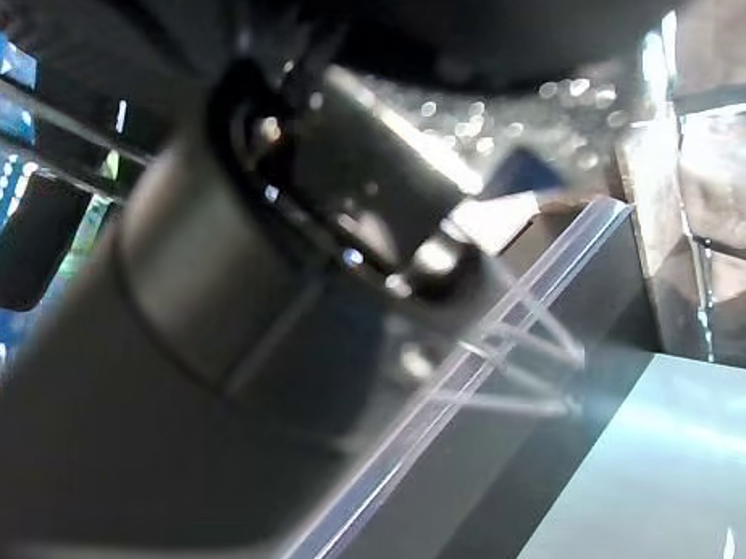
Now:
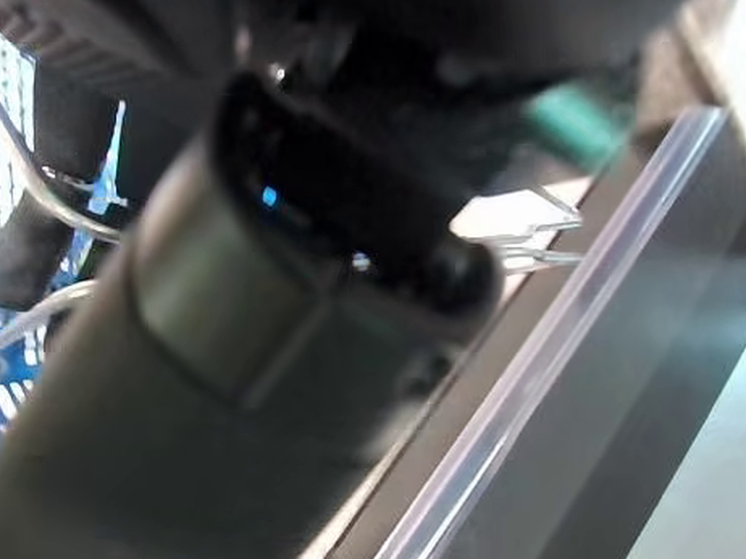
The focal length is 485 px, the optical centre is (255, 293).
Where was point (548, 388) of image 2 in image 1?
[445, 424]
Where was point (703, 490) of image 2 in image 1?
[557, 549]
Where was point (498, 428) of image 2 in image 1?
[393, 456]
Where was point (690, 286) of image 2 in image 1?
[574, 356]
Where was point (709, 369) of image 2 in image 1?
[576, 436]
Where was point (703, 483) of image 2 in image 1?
[558, 543]
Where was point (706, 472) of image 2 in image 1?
[562, 532]
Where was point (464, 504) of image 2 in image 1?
[349, 529]
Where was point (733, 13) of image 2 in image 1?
[650, 125]
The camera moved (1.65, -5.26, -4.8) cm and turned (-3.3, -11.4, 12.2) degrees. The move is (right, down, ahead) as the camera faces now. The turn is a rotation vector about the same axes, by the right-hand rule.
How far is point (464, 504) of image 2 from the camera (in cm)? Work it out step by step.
In image 1: (349, 529)
Lens distortion: small
Corrected for the turn = (349, 529) rotated by (3.3, 11.4, -12.2) degrees = (499, 474)
Disparity in x = 499 − 464 = 35 px
Pixels from centre = 499 − 255 = 244 px
Depth = (focal length × move right − pixels from centre × move ahead) ÷ disparity = (485 × 1.65 − 244 × (-4.8)) ÷ 35 = (800.25 − (-1171.2)) ÷ 35 = 1971.45 ÷ 35 = 56.3 cm
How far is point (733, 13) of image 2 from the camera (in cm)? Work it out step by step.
In image 1: (650, 125)
Lens distortion: too large to triangulate
Estimated depth ≈ 64.4 cm
